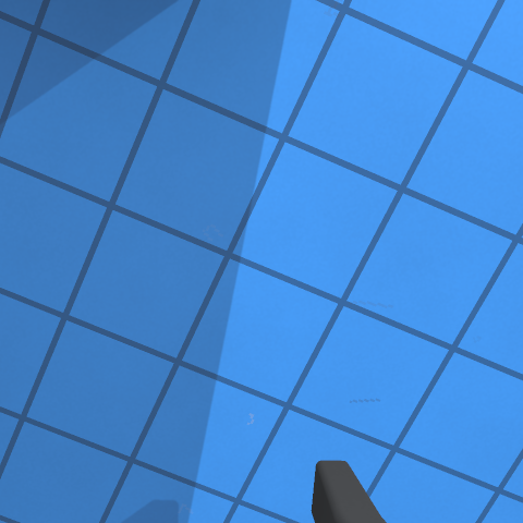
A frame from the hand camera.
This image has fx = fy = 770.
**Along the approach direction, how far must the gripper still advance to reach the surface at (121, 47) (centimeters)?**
Roughly 3 cm.

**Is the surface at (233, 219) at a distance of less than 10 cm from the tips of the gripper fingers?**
yep

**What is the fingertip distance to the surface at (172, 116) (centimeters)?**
Looks like 7 cm.

